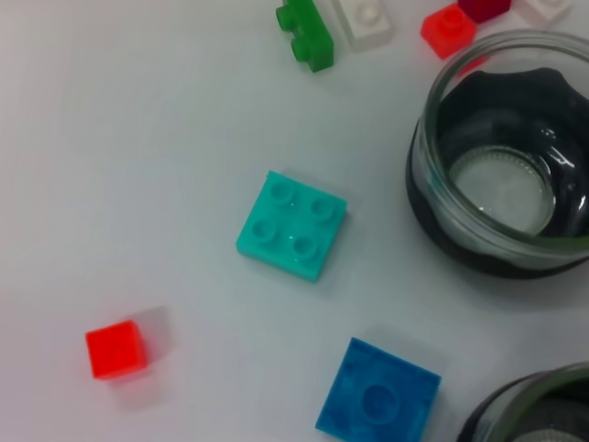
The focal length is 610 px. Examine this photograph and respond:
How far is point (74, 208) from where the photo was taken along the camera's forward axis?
231 mm

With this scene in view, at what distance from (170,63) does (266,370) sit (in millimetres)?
131

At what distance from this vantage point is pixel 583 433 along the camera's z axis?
0.192m

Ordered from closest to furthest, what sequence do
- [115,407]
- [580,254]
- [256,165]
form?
[580,254]
[115,407]
[256,165]

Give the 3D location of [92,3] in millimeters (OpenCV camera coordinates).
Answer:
(-86, -93, 263)

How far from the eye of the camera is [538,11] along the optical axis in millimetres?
250

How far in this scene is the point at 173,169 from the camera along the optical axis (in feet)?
0.776

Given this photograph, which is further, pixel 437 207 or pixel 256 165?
pixel 256 165

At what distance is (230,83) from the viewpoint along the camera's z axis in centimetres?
24.9

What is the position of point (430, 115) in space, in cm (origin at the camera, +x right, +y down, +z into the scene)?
(4.3, -3.3, 19.2)

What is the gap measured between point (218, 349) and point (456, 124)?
11.9 centimetres

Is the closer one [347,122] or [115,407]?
[115,407]

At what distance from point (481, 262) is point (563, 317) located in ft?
0.138

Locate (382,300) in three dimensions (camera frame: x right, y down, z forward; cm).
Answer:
(3.2, 2.9, 21.8)

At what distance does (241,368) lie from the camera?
21.0 cm

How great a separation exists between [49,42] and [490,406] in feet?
0.719

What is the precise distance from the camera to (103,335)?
205mm

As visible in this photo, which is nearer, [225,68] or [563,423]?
[563,423]

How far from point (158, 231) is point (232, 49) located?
8.4cm

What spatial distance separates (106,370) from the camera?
0.660ft

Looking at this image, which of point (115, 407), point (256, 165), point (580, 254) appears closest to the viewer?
point (580, 254)

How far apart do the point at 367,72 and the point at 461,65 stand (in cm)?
5.8

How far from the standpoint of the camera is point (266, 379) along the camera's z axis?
20.9cm
